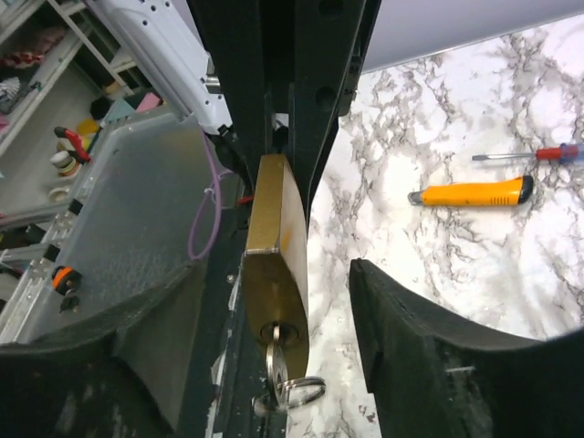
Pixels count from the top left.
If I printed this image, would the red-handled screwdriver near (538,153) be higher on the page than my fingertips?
Yes.
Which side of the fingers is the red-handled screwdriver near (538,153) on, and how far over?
Around 31.0 cm to the right.
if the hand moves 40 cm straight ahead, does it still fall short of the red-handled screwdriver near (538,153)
no
